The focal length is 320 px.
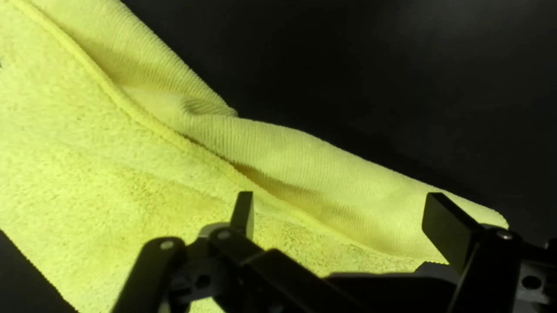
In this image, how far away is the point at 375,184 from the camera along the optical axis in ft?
0.586

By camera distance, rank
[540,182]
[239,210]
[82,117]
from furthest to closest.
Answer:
1. [540,182]
2. [82,117]
3. [239,210]

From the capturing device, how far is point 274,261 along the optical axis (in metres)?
0.092

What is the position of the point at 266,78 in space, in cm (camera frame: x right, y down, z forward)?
(-0.8, -4.7, 18.8)

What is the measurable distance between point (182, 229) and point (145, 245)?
101 millimetres

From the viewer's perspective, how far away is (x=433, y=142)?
0.197 metres

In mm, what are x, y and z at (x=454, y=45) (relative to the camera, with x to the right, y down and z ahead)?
(99, -64, 181)

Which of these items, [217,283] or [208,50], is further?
[208,50]

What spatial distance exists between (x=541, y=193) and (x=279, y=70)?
185 mm

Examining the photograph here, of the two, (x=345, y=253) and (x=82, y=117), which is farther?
(x=345, y=253)

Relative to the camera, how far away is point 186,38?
0.597 ft

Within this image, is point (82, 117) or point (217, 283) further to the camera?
point (82, 117)

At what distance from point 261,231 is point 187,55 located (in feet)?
0.381

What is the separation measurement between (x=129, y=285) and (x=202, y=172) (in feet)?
0.276

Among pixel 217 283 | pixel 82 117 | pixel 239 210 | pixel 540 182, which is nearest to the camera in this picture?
pixel 217 283

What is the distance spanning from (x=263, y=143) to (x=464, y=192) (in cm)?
13.8

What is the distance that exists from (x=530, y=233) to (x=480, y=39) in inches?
5.26

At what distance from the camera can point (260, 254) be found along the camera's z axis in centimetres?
9.6

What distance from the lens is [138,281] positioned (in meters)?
0.090

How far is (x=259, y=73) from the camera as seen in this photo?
18.7cm

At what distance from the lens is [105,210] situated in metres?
0.208

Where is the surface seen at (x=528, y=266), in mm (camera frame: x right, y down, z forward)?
(85, 37, 110)

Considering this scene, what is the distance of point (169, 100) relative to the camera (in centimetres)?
15.8
